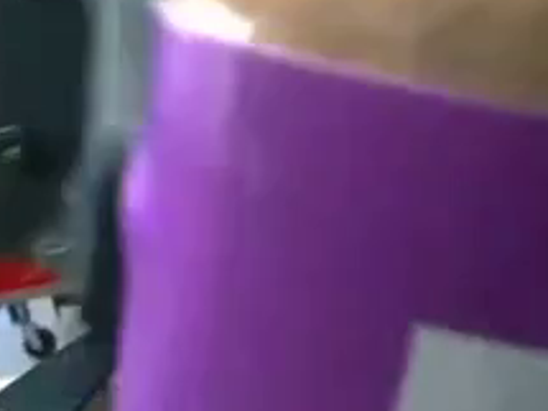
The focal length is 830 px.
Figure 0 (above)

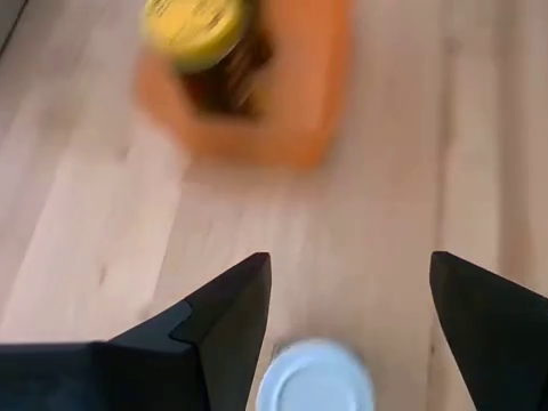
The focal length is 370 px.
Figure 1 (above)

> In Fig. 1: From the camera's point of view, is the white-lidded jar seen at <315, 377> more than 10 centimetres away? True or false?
True.
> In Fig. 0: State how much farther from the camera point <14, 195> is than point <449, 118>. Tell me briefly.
Depth difference is 6.6 centimetres.
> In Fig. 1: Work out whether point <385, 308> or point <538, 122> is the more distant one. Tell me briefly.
point <538, 122>
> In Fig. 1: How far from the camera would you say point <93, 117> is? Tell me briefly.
Approximately 30.1 centimetres.
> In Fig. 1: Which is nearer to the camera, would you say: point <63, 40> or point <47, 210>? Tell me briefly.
Looks like point <47, 210>.
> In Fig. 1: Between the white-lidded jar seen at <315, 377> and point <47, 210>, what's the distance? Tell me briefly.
They're about 23.3 centimetres apart.
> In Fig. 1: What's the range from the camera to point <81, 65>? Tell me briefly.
The camera is 31.7 centimetres from point <81, 65>.
